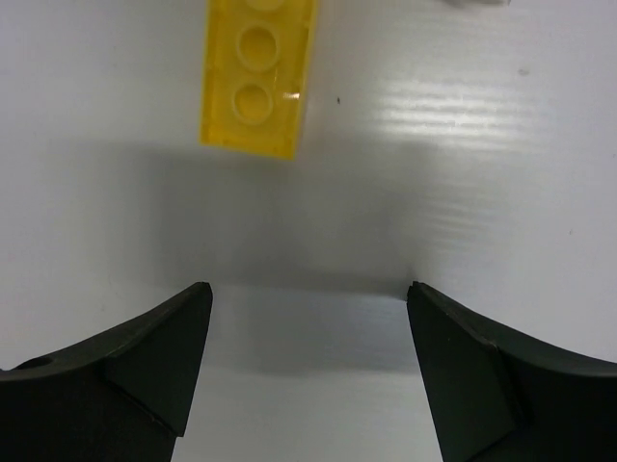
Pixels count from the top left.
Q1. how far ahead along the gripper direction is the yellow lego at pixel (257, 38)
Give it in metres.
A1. That'd be 0.039 m.

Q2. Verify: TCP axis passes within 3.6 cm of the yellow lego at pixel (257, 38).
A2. nope

